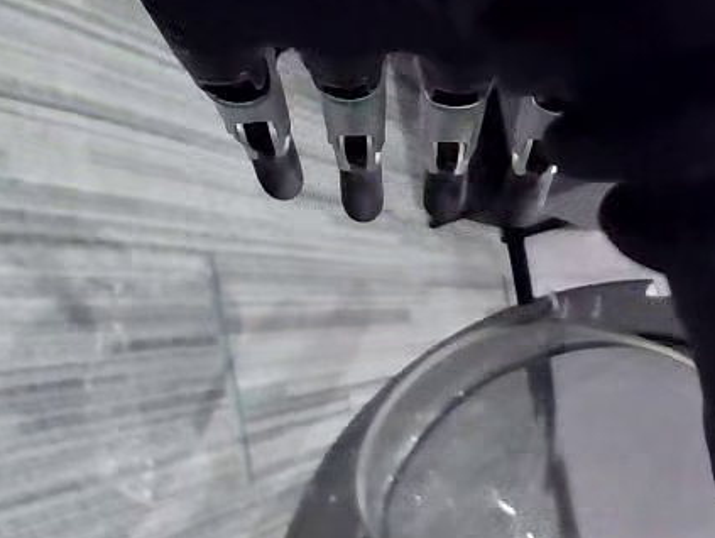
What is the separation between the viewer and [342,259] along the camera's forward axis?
0.926 metres

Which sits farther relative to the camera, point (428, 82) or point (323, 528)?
point (323, 528)

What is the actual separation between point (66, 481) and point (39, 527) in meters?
0.044

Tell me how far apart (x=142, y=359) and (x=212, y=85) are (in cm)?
53.2

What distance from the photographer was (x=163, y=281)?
0.650m

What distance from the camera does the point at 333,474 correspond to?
35.4 centimetres

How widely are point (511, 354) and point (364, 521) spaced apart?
152 millimetres

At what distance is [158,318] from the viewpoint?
24.78 inches

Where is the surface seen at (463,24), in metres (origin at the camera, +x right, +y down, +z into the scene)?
(0.014, -0.031, 0.068)

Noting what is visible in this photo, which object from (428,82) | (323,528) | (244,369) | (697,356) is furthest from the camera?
(244,369)

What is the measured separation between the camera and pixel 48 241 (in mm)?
566

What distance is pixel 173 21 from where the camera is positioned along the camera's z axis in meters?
0.097

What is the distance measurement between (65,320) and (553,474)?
49.9 centimetres

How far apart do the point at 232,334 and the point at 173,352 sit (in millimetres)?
88

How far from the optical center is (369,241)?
1003 millimetres

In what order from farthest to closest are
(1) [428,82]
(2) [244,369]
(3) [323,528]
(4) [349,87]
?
(2) [244,369] → (3) [323,528] → (4) [349,87] → (1) [428,82]

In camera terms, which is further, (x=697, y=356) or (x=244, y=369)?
(x=244, y=369)

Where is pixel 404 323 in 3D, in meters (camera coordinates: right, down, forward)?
(0.096, 0.110, 1.022)

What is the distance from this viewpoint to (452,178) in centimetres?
17.7

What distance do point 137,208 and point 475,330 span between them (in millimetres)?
463

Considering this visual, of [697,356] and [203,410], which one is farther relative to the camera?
[203,410]

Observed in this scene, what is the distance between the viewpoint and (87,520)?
50.7cm

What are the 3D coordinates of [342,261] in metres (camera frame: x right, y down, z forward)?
(-0.026, -0.013, 0.925)
